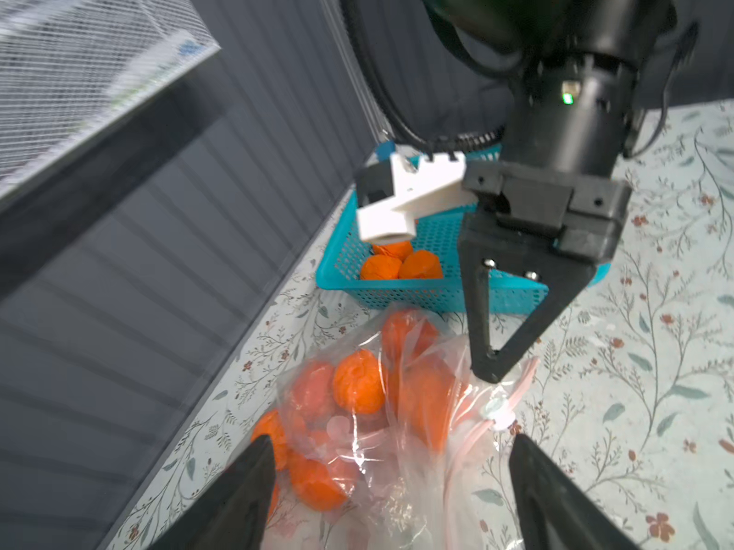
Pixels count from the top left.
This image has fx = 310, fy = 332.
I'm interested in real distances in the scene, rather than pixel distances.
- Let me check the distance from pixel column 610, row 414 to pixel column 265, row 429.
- 37.0 cm
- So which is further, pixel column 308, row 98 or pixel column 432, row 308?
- pixel column 308, row 98
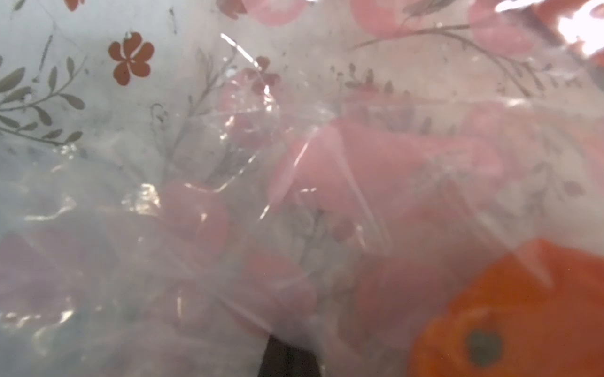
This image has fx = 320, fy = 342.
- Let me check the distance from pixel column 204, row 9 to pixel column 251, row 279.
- 8.8 cm
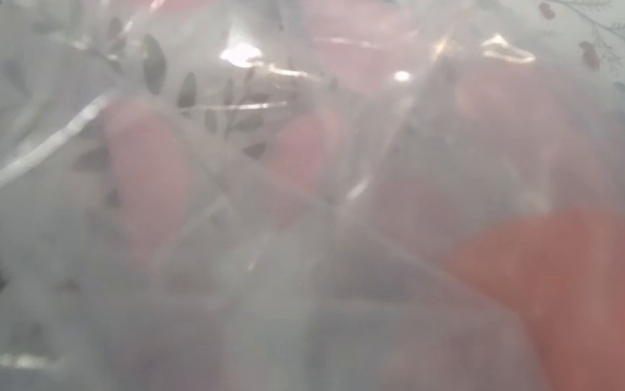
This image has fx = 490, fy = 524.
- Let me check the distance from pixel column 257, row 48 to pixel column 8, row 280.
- 6.1 cm
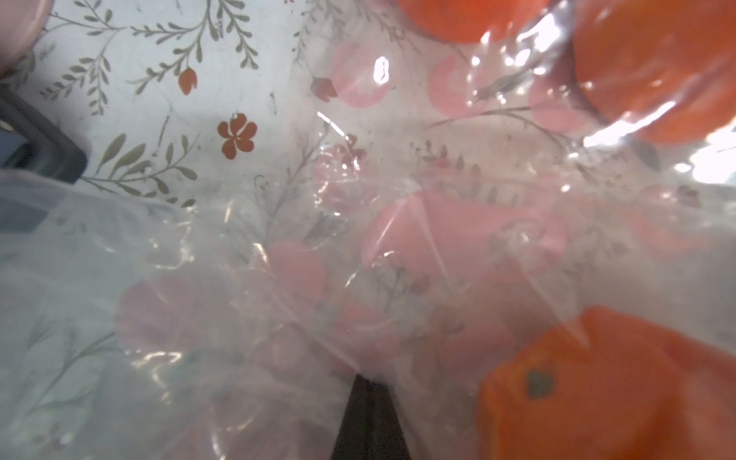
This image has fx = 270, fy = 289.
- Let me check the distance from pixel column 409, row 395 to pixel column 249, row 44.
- 14.2 cm
